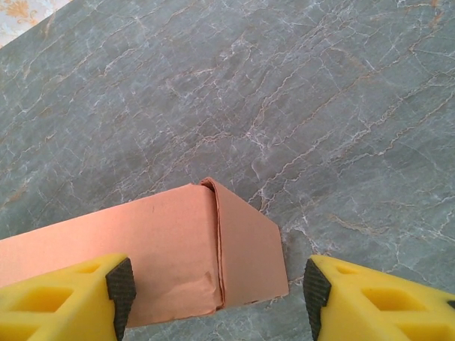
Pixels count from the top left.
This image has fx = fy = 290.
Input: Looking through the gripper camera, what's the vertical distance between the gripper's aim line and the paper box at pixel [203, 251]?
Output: 0.6 centimetres up.
